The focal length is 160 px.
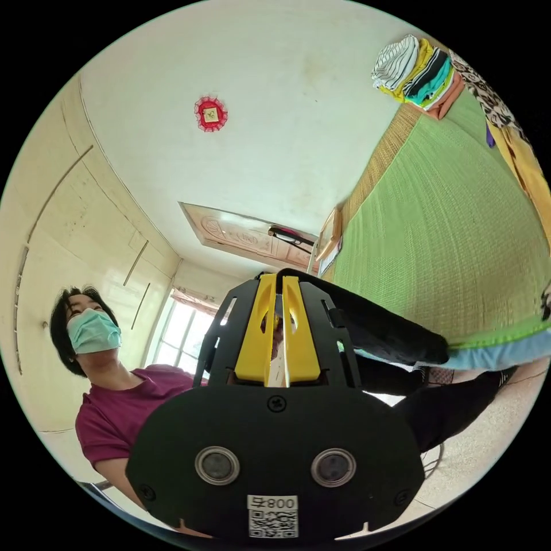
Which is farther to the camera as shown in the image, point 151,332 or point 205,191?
point 151,332

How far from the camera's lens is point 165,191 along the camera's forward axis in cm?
151.2

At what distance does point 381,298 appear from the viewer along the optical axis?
499 millimetres

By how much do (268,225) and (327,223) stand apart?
2.302 ft

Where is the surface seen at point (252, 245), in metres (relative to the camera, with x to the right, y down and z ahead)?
(-0.379, -0.501, 2.386)

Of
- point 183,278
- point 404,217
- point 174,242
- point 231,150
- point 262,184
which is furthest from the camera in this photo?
point 183,278

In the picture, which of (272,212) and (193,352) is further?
(193,352)

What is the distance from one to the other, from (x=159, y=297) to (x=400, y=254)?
4223 millimetres

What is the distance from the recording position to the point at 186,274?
351.6cm

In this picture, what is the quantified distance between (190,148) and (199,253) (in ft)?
7.651

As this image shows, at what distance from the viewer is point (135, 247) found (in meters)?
2.084

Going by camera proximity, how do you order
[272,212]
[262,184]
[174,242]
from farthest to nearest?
1. [174,242]
2. [272,212]
3. [262,184]

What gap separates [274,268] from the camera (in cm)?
275.0

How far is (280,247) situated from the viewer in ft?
7.206

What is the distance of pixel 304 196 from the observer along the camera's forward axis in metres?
1.238

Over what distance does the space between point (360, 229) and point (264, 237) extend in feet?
4.669

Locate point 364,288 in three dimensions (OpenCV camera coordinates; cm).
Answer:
(37.1, 4.0, 62.6)

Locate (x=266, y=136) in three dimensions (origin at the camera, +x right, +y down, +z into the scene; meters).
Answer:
(-0.078, -0.938, 0.812)

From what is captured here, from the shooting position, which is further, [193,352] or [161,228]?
[193,352]

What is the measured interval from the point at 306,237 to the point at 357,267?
1.051 metres

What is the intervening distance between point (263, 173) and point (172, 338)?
4.127 meters

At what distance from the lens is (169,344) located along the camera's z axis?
3.317 meters

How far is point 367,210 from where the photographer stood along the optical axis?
2.440 ft
